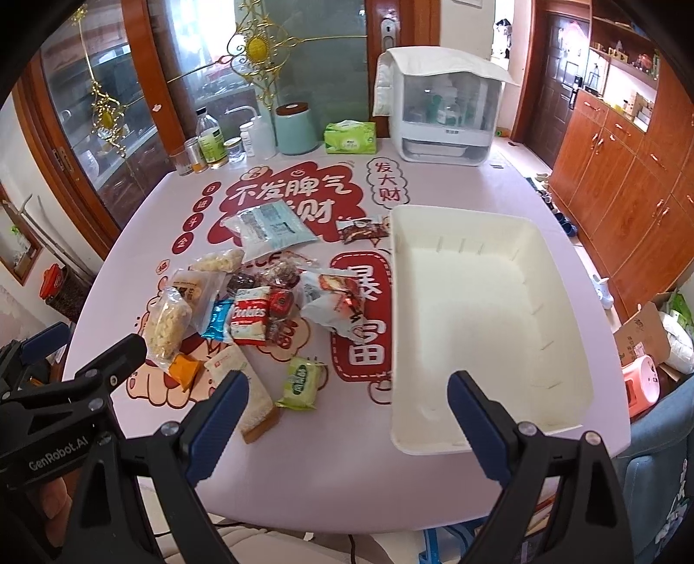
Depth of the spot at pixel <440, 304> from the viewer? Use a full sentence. Looking through the camera, the spot at pixel <440, 304> is about 35.5cm away.
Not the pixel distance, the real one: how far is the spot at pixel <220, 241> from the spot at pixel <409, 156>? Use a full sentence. The 3D distance between the spot at pixel <220, 241> and the spot at pixel <409, 156> comes to 46.6cm.
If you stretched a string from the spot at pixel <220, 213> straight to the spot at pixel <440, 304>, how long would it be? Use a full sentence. The 3D distance between the spot at pixel <220, 213> and the spot at pixel <440, 304> comes to 47.7cm.
